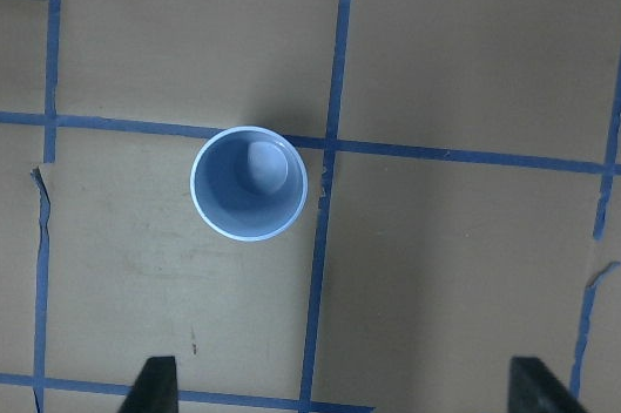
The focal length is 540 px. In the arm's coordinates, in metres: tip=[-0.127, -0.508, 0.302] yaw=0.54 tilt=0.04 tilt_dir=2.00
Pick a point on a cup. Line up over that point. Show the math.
Cup: at (248, 183)
Spot straight below the gripper: (312, 214)
Offset right in the picture ≈ -0.054 m
Offset up in the picture ≈ 0.028 m
Picture right, in the arm's axes = (cos(yaw), sin(yaw)) = (cos(0.54), sin(0.54)) = (0.858, 0.514)
Picture up, in the arm's axes = (-sin(yaw), cos(yaw)) = (-0.514, 0.858)
Move = offset right × picture right + offset up × picture up = -0.054 × (0.858, 0.514) + 0.028 × (-0.514, 0.858) = (-0.061, -0.004) m
Goal = tip + move = (-0.127, -0.508) + (-0.061, -0.004) = (-0.188, -0.512) m
Distance to move = √((-0.061)² + (-0.004)²) = 0.061 m
Lined up before the move (within 0.02 m)? 0.061 ≥ 0.02, so no
